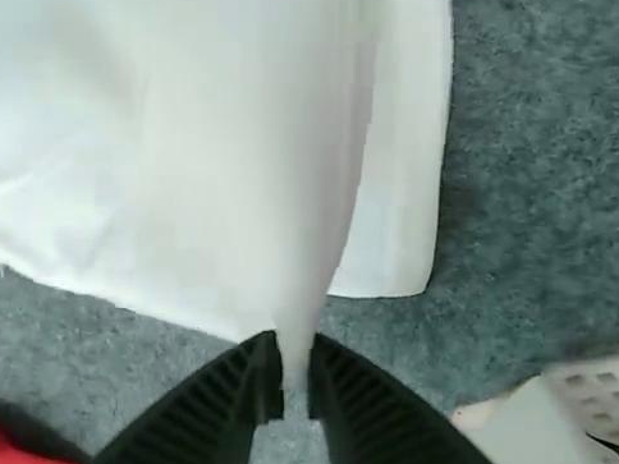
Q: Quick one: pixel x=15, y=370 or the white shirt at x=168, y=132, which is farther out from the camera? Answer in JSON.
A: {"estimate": "pixel x=15, y=370"}
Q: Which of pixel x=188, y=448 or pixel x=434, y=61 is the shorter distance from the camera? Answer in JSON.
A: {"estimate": "pixel x=188, y=448"}
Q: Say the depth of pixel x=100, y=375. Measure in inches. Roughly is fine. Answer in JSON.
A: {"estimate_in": 9}
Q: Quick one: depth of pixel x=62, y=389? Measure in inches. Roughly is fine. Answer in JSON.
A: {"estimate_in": 9}
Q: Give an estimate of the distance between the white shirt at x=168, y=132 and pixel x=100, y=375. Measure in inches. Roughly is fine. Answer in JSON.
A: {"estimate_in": 4}
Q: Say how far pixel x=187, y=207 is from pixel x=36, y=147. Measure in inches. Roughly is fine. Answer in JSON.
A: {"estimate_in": 2}
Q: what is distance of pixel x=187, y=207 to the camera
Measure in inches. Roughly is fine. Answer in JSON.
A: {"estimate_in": 7}
